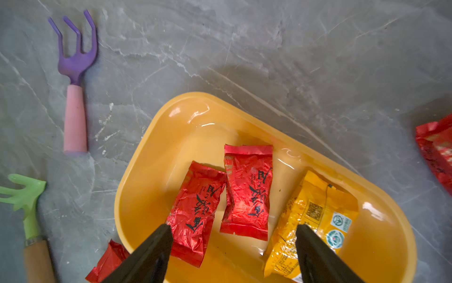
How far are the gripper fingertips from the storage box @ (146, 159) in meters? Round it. 0.13 m
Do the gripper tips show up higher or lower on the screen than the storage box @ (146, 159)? lower
